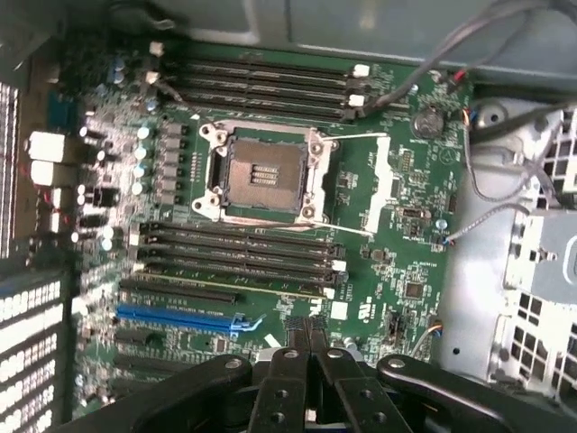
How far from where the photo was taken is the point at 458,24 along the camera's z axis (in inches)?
7.81

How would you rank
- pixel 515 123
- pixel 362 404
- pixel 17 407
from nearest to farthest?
pixel 362 404, pixel 17 407, pixel 515 123

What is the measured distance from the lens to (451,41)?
0.571 feet

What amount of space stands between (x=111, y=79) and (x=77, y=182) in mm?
83

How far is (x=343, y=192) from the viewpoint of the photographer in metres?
0.265

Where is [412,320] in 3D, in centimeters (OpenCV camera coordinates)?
(9.5, 7.6, 26.9)

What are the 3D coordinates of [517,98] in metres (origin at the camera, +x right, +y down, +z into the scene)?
(0.178, -0.095, 0.273)

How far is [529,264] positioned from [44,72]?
0.331m

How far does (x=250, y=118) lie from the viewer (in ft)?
0.864

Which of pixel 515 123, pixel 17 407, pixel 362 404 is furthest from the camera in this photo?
pixel 515 123

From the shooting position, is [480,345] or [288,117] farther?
[480,345]

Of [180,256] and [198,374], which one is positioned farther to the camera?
[180,256]

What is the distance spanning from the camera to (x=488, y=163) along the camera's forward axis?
276 millimetres

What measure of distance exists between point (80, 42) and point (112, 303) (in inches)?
7.92

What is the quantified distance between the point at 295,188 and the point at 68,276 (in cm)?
19.0

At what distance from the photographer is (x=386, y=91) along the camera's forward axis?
0.259 meters

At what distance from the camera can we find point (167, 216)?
0.890 ft

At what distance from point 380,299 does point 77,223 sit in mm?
232

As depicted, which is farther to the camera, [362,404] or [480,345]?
[480,345]

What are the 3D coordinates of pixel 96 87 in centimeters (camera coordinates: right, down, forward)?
(-14.5, -10.1, 26.7)

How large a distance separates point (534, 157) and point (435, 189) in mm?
88

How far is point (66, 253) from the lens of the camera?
0.908ft

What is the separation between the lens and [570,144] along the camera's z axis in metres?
0.245
